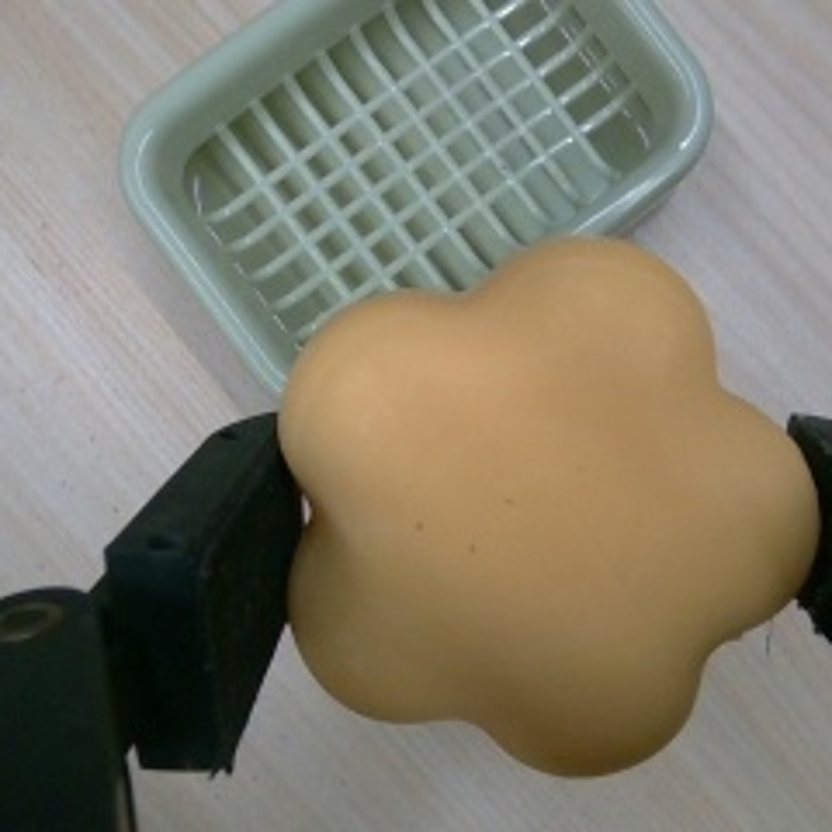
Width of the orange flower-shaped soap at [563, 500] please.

5.9 centimetres.

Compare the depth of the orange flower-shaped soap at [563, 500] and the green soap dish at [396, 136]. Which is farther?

The green soap dish.

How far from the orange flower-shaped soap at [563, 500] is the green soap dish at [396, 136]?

13.6 centimetres.

